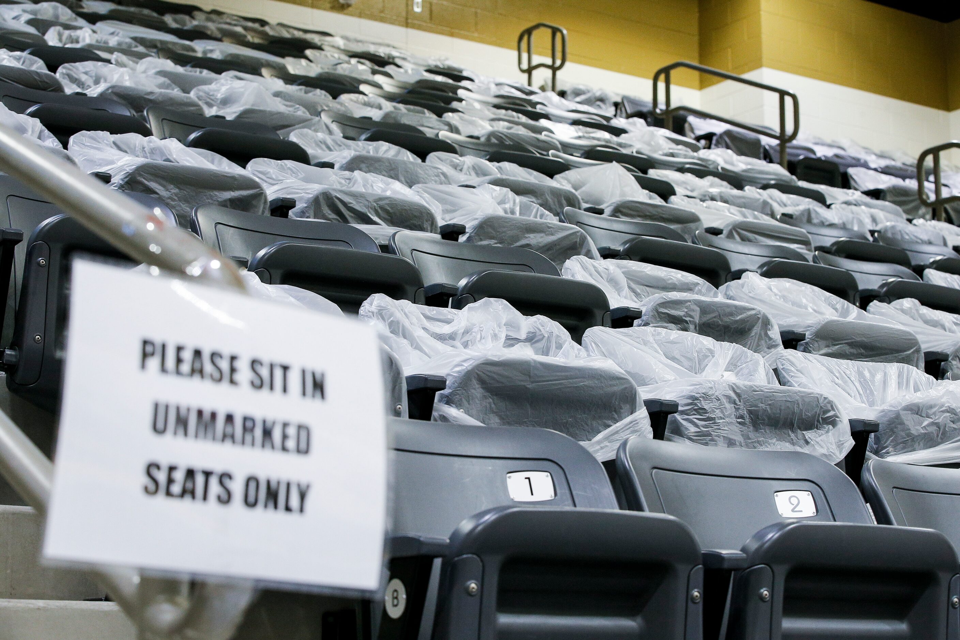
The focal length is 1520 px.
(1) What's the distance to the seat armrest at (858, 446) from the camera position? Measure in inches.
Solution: About 121.5 inches.
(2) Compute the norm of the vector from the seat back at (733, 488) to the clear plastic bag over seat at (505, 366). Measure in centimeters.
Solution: About 44.5 centimeters.
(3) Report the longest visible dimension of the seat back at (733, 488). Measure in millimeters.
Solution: About 423 millimeters.
